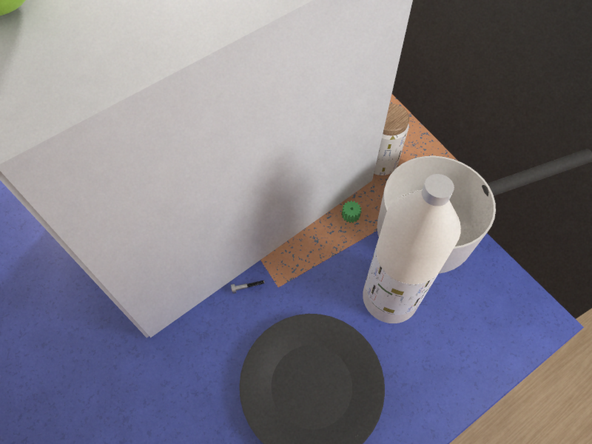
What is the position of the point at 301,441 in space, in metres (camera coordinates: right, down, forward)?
(0.007, 0.297, 0.654)

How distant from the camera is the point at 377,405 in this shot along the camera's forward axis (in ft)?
2.196

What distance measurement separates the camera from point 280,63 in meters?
0.489

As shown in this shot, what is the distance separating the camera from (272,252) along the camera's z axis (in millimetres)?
808

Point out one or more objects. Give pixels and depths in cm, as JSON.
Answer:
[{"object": "gear", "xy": [351, 212], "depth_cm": 82.1}, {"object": "bolt", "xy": [245, 286], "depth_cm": 76.7}]

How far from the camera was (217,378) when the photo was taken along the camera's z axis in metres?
0.707

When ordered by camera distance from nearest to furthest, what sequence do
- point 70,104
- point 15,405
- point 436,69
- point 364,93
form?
point 70,104, point 364,93, point 15,405, point 436,69

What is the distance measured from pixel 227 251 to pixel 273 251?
12.3 centimetres

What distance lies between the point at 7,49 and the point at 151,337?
452 millimetres

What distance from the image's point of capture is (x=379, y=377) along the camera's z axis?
68.8 centimetres

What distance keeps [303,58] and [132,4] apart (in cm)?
17.4

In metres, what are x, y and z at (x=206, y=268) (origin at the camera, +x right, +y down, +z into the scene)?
(-0.129, 0.068, 0.699)

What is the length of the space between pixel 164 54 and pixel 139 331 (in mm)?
467

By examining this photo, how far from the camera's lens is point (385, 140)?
0.797m

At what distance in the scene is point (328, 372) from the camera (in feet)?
2.317

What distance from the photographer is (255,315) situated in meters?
0.754

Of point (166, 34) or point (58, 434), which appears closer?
point (166, 34)

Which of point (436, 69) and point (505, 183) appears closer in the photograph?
point (505, 183)
